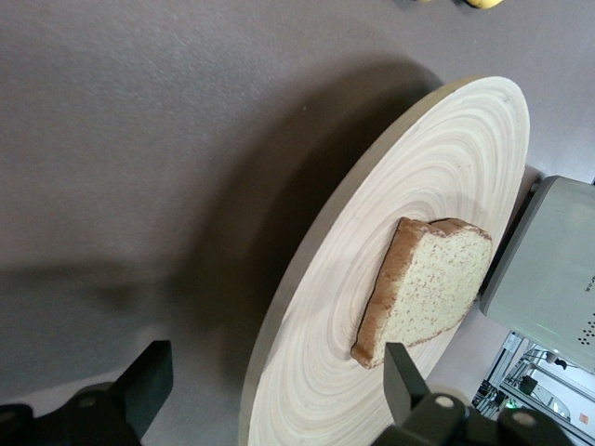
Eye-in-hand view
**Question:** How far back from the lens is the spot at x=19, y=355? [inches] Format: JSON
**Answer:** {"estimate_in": 4.6}

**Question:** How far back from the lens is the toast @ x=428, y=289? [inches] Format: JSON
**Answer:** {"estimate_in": 10.4}

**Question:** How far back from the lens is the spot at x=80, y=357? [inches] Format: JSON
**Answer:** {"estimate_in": 5.3}

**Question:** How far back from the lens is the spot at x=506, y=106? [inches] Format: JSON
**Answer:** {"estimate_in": 8.7}

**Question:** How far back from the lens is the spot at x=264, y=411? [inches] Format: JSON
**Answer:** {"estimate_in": 6.6}

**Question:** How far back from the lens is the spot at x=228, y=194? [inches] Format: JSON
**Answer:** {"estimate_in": 6.0}

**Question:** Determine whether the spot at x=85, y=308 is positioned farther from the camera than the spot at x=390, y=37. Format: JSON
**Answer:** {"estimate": false}

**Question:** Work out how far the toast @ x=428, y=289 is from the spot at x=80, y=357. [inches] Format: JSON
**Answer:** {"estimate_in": 8.6}

